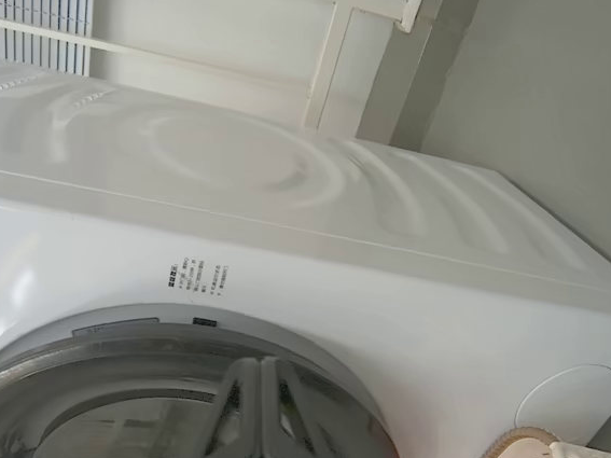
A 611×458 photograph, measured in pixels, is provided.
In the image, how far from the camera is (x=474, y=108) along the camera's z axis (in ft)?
3.49

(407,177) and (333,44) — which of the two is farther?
(333,44)

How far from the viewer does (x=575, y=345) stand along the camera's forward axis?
0.50 metres

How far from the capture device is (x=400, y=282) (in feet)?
1.45

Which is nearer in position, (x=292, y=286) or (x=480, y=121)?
(x=292, y=286)

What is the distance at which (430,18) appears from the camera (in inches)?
46.53

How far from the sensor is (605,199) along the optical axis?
68.7cm

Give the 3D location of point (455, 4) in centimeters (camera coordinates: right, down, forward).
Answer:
(28.1, -42.3, 115.2)

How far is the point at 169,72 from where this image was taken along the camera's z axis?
1385 millimetres

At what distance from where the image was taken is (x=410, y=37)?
1266 mm

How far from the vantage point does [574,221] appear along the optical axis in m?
0.72

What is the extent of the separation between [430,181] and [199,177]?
0.35m

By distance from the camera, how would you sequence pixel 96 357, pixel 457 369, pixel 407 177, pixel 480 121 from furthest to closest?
pixel 480 121 > pixel 407 177 > pixel 457 369 > pixel 96 357

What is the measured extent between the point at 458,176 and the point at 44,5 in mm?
1054

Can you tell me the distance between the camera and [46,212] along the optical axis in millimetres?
381

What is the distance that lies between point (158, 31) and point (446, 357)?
3.802 feet

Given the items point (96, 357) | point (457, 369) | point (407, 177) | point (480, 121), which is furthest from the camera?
point (480, 121)

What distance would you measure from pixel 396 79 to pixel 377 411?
96.5cm

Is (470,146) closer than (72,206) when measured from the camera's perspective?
No

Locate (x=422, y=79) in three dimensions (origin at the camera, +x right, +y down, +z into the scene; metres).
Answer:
(0.236, -0.301, 1.205)

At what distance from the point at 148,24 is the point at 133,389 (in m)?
1.13

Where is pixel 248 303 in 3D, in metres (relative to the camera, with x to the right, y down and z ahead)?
(-0.048, 0.061, 0.432)

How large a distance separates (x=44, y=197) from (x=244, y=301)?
17.3 centimetres
